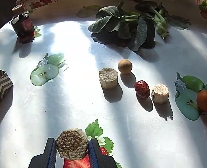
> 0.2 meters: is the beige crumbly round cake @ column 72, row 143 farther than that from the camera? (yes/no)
no
